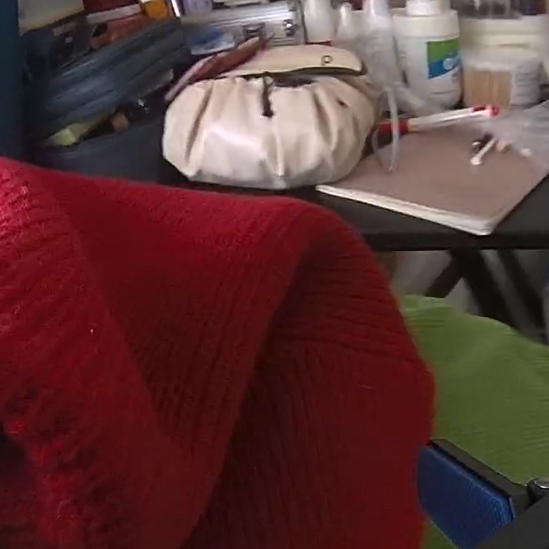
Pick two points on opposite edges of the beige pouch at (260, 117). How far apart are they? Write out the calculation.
Real size ~ 21.0 cm
Opposite edges: (166, 117), (375, 117)
Size in the image = 375 - 166 = 209 px
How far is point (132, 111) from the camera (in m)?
0.62
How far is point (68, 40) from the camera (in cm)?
65.9
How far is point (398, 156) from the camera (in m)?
0.58
